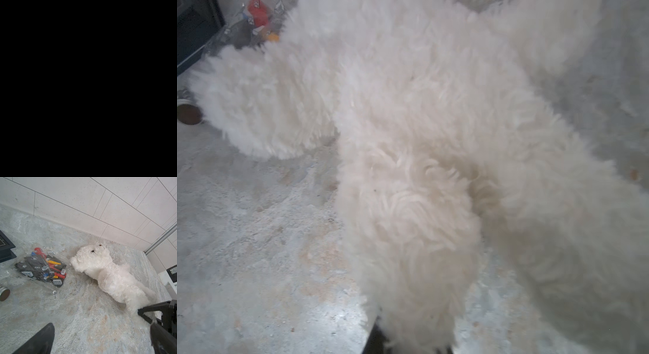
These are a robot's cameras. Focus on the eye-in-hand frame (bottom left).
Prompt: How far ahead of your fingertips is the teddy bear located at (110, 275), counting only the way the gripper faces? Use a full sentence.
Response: The forward offset of the teddy bear located at (110, 275) from the gripper's fingertips along the approach axis is 19.7 centimetres.

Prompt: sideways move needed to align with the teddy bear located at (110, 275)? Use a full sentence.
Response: The left-right offset of the teddy bear located at (110, 275) with respect to the end effector is 3.0 centimetres right.

